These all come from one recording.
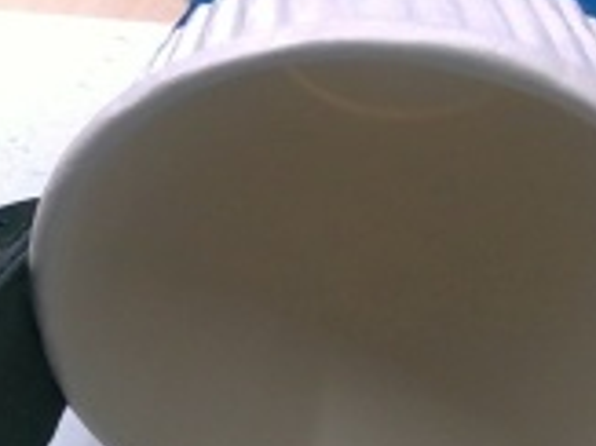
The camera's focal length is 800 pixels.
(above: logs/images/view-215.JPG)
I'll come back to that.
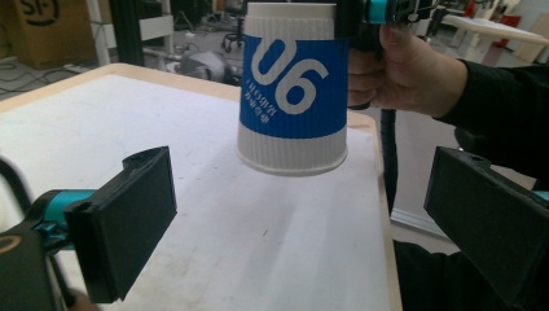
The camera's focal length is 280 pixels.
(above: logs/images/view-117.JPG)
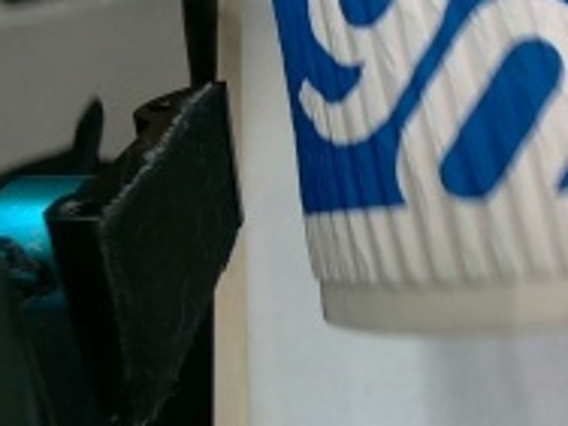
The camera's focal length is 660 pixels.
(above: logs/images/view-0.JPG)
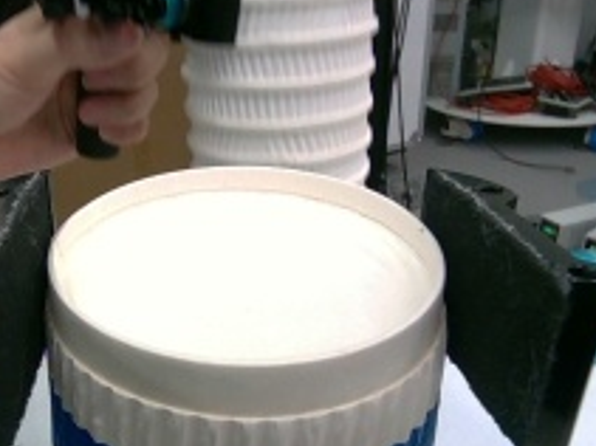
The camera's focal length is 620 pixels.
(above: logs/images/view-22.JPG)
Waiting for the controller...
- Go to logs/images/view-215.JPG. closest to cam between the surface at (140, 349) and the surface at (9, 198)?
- the surface at (140, 349)
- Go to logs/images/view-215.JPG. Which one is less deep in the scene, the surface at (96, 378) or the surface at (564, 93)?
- the surface at (564, 93)
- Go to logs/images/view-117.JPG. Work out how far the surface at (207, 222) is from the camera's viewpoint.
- 269 mm
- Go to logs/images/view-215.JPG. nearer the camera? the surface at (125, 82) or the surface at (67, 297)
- the surface at (67, 297)
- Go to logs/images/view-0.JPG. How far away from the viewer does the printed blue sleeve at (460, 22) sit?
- 89 mm
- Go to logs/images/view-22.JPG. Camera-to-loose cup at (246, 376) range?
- 72 mm
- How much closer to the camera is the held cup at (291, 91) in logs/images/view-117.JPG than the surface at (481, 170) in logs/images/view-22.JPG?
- 2537 mm
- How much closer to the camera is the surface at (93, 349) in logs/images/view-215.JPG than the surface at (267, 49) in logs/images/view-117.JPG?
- 59 mm
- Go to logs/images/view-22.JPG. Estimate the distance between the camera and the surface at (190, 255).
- 96 mm
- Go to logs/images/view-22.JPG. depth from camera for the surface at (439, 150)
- 2911 mm
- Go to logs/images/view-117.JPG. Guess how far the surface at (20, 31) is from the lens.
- 1893 mm
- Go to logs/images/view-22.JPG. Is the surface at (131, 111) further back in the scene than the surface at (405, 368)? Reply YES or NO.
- YES
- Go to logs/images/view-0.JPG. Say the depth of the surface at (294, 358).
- 239 mm
